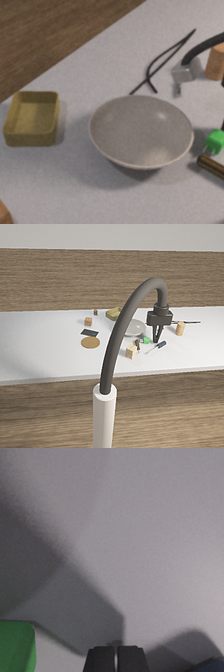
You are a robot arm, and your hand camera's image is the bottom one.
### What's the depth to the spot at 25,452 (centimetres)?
7.4 centimeters

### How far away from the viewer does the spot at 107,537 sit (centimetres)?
8.7 centimeters

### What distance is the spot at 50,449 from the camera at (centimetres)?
7.4 centimeters

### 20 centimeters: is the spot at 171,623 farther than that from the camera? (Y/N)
N

